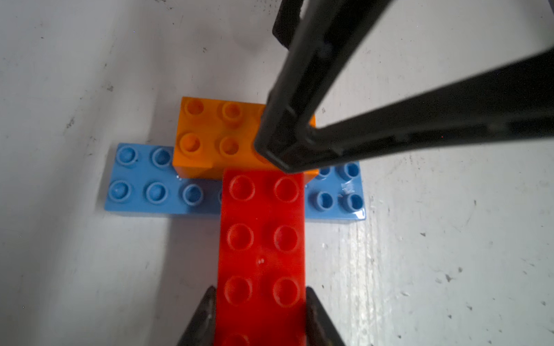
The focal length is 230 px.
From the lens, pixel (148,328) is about 0.108 m away.
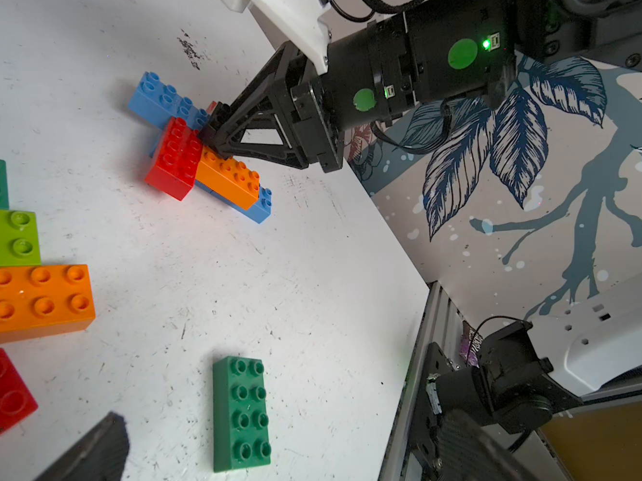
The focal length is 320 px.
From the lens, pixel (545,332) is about 0.373 m away.
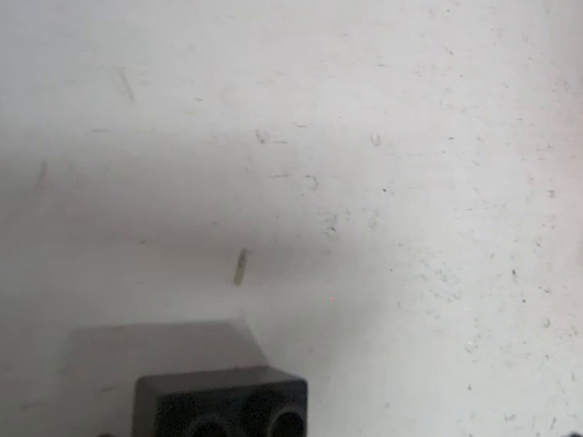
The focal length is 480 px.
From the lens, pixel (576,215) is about 0.193 m away.
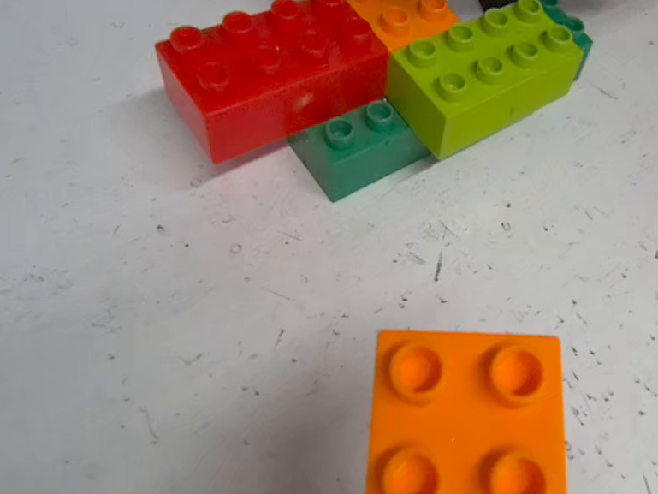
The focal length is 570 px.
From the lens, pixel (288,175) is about 0.219 m away.
